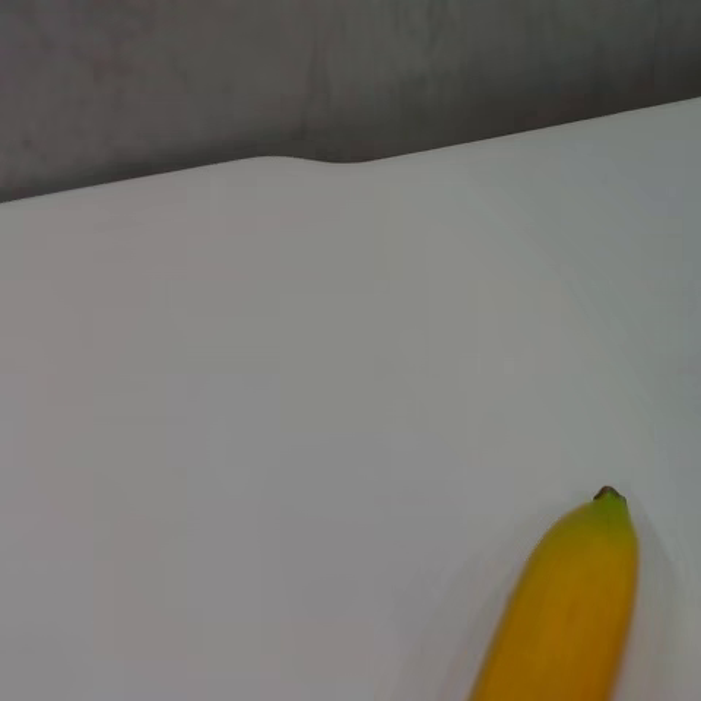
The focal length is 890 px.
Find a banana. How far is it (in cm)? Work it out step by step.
Location: (560, 638)
Opposite edges: (517, 585), (629, 628)
Size in pixels = √((629 - 517)² + (628 - 585)²) = 120 px
True size ≈ 3.4 cm
Depth = focal length × true size / size in pixels = 890 × 3.4 / 120 = 25.2 cm
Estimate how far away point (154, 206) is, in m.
0.466
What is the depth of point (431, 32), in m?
0.478
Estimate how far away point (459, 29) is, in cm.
48.1
